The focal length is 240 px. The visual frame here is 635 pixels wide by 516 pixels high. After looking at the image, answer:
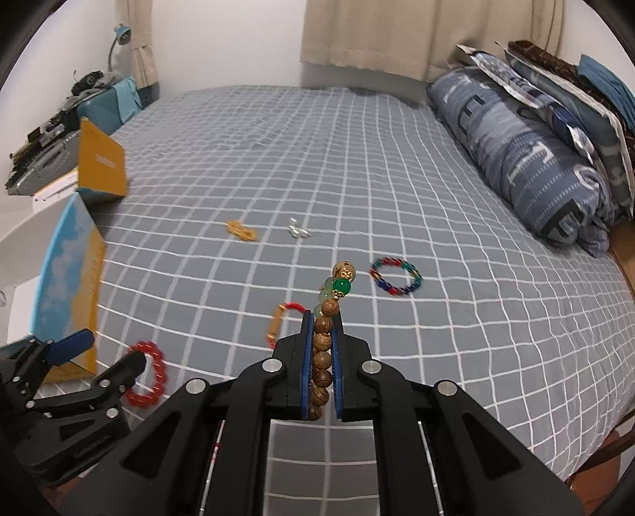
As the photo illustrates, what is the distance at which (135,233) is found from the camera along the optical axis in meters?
0.318

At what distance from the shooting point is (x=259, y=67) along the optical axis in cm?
85.6

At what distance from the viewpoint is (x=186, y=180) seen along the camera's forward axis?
44.1 centimetres

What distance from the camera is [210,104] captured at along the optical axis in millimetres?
797

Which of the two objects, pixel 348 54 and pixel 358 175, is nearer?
pixel 358 175

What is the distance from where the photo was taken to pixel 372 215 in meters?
0.394

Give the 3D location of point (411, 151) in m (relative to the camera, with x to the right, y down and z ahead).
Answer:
(0.253, -0.309, 0.633)

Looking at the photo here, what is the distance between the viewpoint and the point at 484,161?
1.827 feet

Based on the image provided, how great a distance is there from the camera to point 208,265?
292 mm

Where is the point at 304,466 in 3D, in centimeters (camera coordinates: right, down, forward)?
(-1.7, 17.8, 15.2)

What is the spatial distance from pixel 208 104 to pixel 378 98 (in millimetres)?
725

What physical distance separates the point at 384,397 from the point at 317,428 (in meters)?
0.169

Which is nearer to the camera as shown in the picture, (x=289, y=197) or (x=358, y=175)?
(x=289, y=197)

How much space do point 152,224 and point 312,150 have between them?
1.352ft

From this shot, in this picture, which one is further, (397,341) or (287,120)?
(287,120)

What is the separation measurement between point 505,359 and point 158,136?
107.5 centimetres

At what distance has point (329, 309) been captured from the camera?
101 mm
